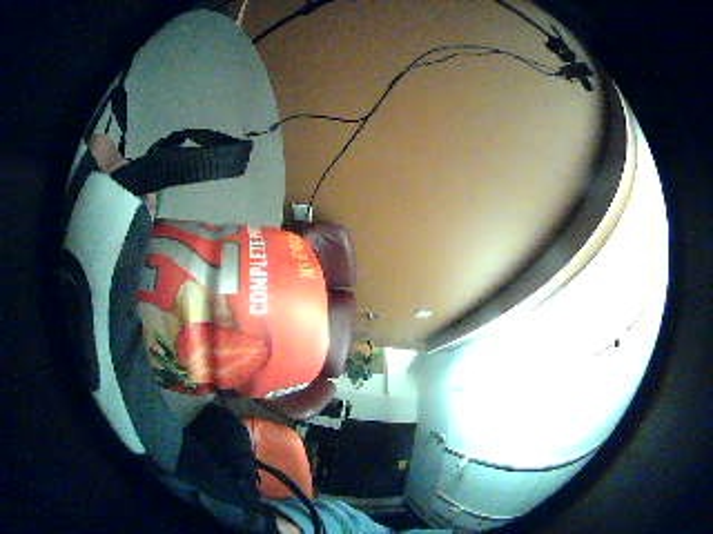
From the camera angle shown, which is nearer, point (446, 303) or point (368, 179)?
point (368, 179)

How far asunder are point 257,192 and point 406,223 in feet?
2.19

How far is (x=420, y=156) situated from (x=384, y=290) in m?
1.00

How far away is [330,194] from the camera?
75.1 centimetres

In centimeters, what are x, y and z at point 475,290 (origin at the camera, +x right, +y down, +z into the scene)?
(93.1, 27.3, 119.7)

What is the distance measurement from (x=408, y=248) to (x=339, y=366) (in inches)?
36.16

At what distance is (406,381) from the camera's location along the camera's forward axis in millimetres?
2567

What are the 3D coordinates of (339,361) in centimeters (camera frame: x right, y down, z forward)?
(-15.1, 71.8, 103.1)

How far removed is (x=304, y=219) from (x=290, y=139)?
0.43 m

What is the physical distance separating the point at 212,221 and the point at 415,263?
1.02m

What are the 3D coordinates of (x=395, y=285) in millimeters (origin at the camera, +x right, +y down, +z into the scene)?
(257, 221, 1261)

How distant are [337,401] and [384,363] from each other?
1.08m

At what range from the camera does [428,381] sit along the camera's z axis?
2543 millimetres

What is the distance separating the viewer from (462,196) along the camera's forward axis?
66.6 centimetres

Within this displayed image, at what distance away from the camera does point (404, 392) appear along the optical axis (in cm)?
249.2

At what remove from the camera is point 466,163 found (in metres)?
0.55

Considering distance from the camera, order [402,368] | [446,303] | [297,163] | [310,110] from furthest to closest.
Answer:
1. [402,368]
2. [446,303]
3. [297,163]
4. [310,110]

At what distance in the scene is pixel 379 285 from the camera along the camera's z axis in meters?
1.28

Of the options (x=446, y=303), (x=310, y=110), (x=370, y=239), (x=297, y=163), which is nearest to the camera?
(x=310, y=110)

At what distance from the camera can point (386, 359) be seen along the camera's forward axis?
273.3cm

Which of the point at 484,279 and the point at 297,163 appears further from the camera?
the point at 484,279

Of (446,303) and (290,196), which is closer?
(290,196)

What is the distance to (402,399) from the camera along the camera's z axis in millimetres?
2447
